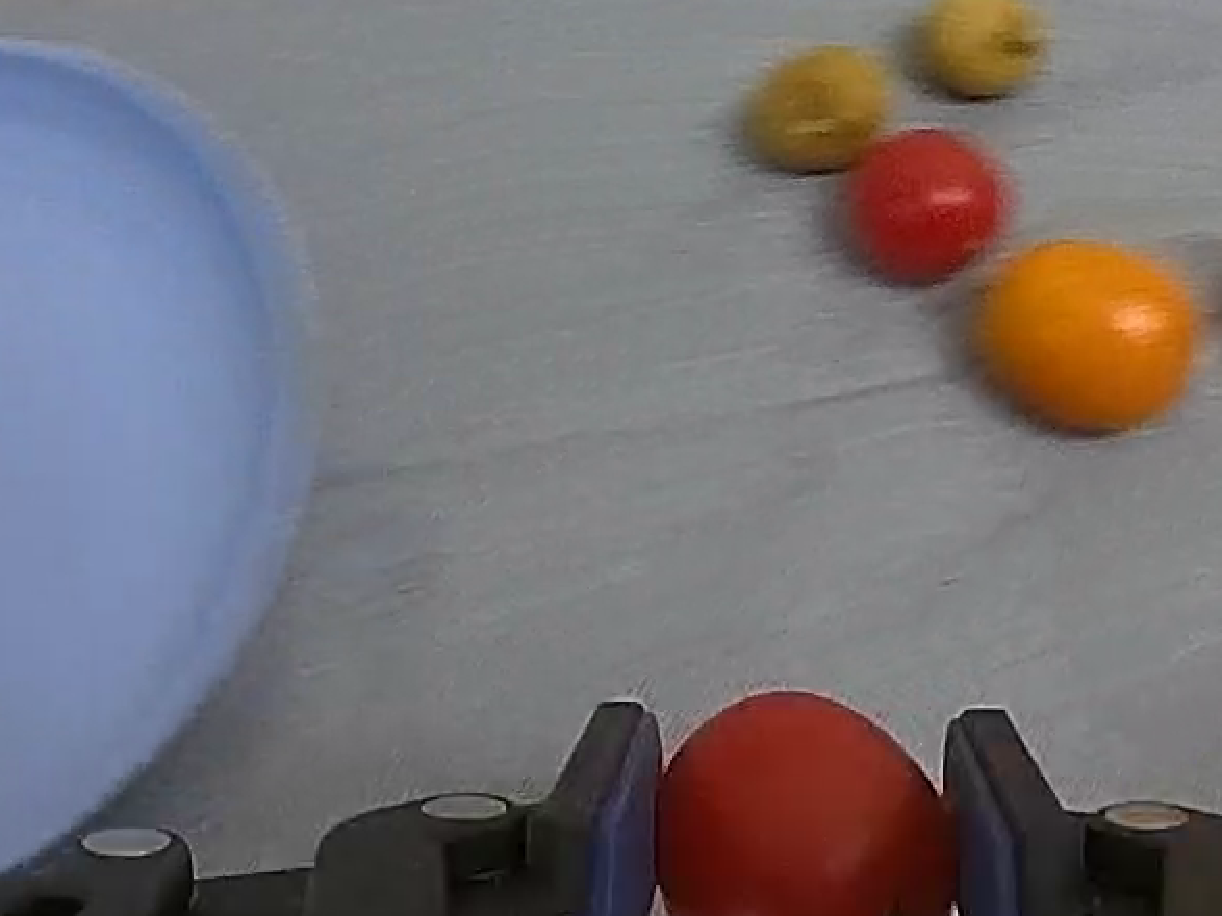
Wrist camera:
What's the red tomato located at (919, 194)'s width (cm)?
~3.2 centimetres
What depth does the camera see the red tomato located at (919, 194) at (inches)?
~11.8 inches
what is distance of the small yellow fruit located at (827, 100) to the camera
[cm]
~31.6 centimetres
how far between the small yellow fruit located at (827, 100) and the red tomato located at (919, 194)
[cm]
~3.2 centimetres
